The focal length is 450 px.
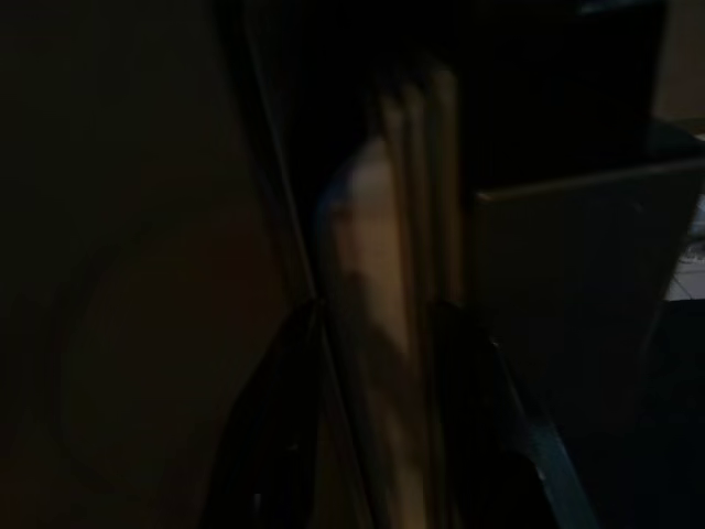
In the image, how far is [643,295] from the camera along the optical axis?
0.334 feet

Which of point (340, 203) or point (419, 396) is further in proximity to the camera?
point (419, 396)

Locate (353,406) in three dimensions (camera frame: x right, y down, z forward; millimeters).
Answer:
(0, 37, 120)

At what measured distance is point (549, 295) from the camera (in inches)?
3.99

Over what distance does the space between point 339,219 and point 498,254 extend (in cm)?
3.5

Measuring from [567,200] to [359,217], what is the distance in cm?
4.2

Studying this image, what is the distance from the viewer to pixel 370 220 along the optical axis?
9.4 centimetres

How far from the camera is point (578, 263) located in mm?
97

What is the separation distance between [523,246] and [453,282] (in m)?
0.017

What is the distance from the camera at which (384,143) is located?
8.9 cm

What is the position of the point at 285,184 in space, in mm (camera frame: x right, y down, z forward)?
(-14, -18, 96)

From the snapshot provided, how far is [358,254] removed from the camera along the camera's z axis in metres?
0.098

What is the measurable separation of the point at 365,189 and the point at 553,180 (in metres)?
0.037

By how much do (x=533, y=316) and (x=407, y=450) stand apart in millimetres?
52

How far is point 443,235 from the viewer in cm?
9.7

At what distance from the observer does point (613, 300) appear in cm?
10.2

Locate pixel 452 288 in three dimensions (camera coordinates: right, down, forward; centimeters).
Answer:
(2.3, 0.5, 10.3)

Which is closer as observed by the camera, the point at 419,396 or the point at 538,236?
the point at 538,236

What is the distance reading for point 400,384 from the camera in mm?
113
